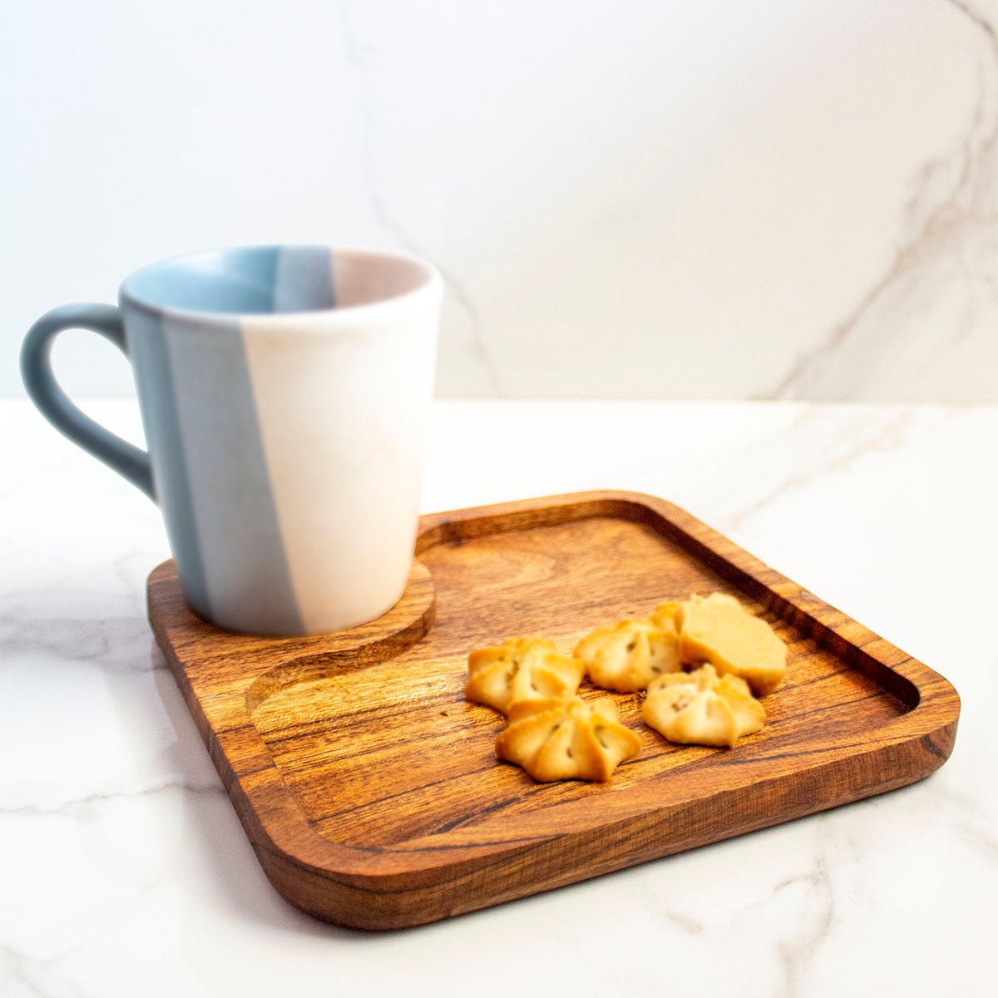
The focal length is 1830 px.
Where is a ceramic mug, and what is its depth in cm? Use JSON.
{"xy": [269, 422], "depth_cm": 49.9}
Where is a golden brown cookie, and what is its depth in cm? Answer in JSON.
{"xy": [565, 738], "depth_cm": 48.2}
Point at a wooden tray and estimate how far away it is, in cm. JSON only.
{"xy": [430, 768], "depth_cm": 49.0}
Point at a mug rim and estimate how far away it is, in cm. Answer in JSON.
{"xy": [283, 318], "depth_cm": 48.5}
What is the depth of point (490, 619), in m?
0.575
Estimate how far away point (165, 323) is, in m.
0.491
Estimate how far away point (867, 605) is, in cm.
60.8
